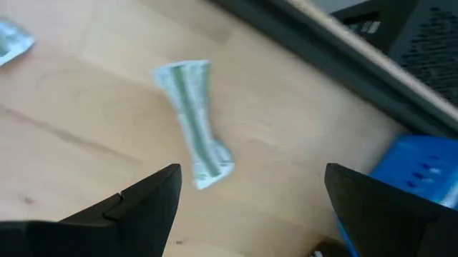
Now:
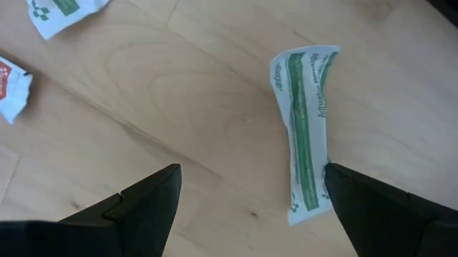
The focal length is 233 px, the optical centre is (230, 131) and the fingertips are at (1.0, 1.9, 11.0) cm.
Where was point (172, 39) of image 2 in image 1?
[84, 66]
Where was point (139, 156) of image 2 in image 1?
[74, 153]
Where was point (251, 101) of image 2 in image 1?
[150, 102]
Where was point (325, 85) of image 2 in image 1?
[206, 85]
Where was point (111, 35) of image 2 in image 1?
[39, 67]
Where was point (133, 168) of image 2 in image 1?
[70, 162]
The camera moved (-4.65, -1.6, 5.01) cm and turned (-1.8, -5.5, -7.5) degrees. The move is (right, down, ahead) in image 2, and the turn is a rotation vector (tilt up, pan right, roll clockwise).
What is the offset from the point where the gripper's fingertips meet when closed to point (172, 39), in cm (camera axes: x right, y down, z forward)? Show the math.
Match in image 1: (84, 66)
Lens distortion: small
Corrected for the turn = (84, 66) rotated by (1.8, 5.5, 7.5) degrees = (122, 45)
Disparity in x = 122 - 172 = -50 px
Pixels from centre = 122 - 230 = -108 px
Depth = (focal length * move right - pixels from centre * move ahead) / disparity = (233 * (-4.65) - (-108) * 5.01) / (-50) = (-1083.45 - (-541.08)) / (-50) = -542.37 / (-50) = 10.8 cm
Right of the camera = (x - centre x) * depth / focal length = (172 - 230) * 10.8 / 233 = -2.7 cm
Down from the camera = (y - centre y) * depth / focal length = (39 - 131) * 10.8 / 233 = -4.3 cm
Offset = (right, down, depth) - fingertips = (-2.7, -4.3, 10.8) - (1.0, 1.9, 11.0) = (-3.7, -6.2, -0.2) cm
Between the fingers? no
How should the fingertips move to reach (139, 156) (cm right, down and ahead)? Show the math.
Match in image 1: (74, 153)
Lens distortion: small
Corrected for the turn = (74, 153) rotated by (1.8, 5.5, 7.5) degrees = (104, 127)
Disparity in x = 104 - 139 = -35 px
Pixels from centre = 104 - 230 = -126 px
Depth = (focal length * move right - pixels from centre * move ahead) / disparity = (233 * (-4.65) - (-126) * 5.01) / (-35) = (-1083.45 - (-631.26)) / (-35) = -452.19 / (-35) = 12.9 cm
Right of the camera = (x - centre x) * depth / focal length = (139 - 230) * 12.9 / 233 = -5.0 cm
Down from the camera = (y - centre y) * depth / focal length = (156 - 131) * 12.9 / 233 = 1.4 cm
Offset = (right, down, depth) - fingertips = (-5.0, 1.4, 12.9) - (1.0, 1.9, 11.0) = (-6.0, -0.5, 1.9) cm
Between the fingers? no
